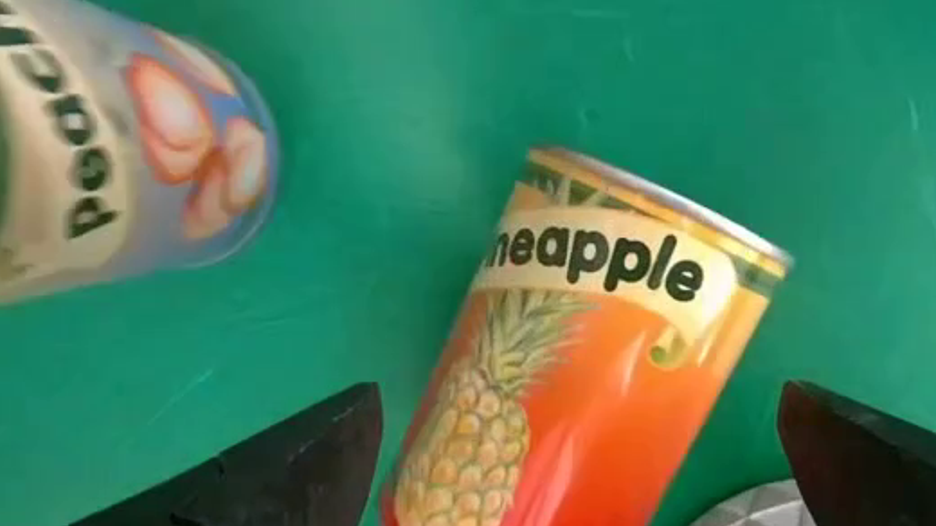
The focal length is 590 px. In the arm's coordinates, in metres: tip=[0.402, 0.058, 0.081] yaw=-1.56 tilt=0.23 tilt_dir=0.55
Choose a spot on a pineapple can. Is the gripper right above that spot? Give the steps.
Pineapple can: pixel (580, 426)
Where the gripper would land: (594, 411)
Offset right in the image ≈ -0.002 m
Offset up in the image ≈ -0.001 m
Image right, in the arm's axes = (cos(yaw), sin(yaw)) = (cos(-1.56), sin(-1.56)) = (0.011, -1.000)
Image up, in the arm's axes = (-sin(yaw), cos(yaw)) = (1.000, 0.011)
Move = offset right × image right + offset up × image up = -0.002 × (0.011, -1.000) + (-0.001) × (1.000, 0.011) = (-0.001, 0.002) m
Goal = tip + move = (0.402, 0.058) + (-0.001, 0.002) = (0.401, 0.060) m
Distance to move = √((-0.001)² + 0.002²) = 0.002 m
Lined up (within 0.02 m)? 0.002 < 0.02, so yes
